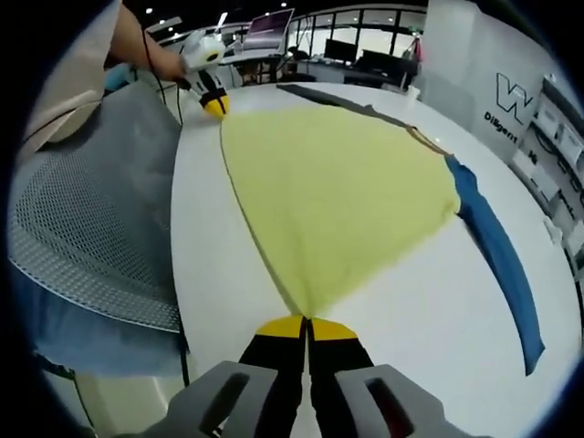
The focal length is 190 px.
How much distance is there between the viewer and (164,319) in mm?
106

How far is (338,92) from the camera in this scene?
0.540 m

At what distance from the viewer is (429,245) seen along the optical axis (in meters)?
0.170

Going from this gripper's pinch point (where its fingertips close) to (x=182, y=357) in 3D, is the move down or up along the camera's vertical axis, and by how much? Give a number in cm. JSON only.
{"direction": "down", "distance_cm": 3.9}

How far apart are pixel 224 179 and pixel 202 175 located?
35 millimetres

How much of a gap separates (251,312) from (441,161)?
401mm

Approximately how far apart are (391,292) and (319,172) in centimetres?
15.5

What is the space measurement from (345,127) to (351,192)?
0.628 feet

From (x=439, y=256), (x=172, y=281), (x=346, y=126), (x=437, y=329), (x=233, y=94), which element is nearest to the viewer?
(x=437, y=329)

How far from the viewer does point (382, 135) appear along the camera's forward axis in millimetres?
320

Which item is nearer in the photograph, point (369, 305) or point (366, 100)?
point (369, 305)

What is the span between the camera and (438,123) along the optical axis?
52.9cm

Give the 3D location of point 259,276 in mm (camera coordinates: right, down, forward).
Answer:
(-33, 37, 141)

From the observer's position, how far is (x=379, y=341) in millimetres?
114

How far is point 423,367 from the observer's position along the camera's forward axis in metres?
0.098

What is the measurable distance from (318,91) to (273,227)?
563mm

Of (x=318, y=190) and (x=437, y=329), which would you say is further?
(x=318, y=190)

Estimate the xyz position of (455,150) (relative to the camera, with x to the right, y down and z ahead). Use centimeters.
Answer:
(41.9, -21.6, 37.5)

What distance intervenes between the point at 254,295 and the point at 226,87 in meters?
1.178

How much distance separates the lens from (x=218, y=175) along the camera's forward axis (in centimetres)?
21.3

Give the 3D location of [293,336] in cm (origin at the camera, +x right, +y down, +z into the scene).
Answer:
(-0.5, 5.3, 8.4)

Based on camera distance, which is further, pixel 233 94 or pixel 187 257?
pixel 233 94

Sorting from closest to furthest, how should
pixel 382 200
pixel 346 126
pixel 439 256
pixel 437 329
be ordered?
pixel 437 329 < pixel 439 256 < pixel 382 200 < pixel 346 126

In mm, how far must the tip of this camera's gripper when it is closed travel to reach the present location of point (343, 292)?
23

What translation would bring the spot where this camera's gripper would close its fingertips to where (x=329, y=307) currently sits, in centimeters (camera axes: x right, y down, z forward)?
(0.8, 0.1, 0.2)

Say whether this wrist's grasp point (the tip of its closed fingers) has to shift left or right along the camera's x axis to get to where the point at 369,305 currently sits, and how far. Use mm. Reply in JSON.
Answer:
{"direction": "right", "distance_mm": 38}

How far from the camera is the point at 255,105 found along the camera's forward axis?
0.390 meters
